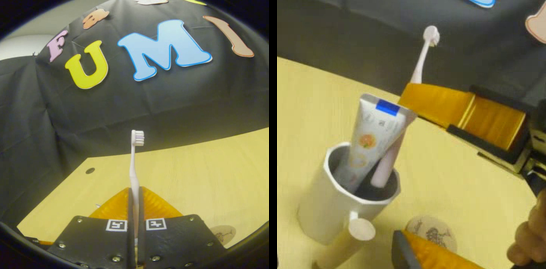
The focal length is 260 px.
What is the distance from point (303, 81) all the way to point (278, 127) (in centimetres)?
20.5

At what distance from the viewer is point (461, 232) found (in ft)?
1.281

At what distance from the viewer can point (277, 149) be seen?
309 mm

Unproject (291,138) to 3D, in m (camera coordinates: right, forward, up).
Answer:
(-0.179, 0.345, -0.006)

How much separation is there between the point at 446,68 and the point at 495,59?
6.62 inches

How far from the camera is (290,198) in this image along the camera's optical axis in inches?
10.29

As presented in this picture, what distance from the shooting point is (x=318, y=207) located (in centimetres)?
21.5

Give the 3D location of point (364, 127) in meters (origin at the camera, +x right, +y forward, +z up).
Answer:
(-0.037, 0.197, 0.007)

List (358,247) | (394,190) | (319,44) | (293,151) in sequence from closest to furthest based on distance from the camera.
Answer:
(358,247)
(394,190)
(293,151)
(319,44)

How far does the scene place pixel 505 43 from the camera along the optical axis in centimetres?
67.9

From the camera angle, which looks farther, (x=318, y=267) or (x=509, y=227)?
(x=509, y=227)

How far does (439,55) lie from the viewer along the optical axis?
0.664m

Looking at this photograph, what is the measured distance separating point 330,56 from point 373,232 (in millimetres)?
547

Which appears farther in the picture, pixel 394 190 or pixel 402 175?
pixel 402 175

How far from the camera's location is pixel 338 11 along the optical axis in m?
0.516

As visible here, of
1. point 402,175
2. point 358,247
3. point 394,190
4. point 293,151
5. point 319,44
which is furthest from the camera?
point 319,44

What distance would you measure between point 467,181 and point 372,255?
12.63 inches

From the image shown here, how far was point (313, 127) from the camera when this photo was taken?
39.5 cm

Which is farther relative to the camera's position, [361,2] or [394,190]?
[361,2]

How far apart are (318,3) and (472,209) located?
60.9 centimetres

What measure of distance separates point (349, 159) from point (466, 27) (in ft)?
1.926

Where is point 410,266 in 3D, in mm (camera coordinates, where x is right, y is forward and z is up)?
(4, 107, -72)

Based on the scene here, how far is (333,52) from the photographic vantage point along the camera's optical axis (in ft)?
1.920
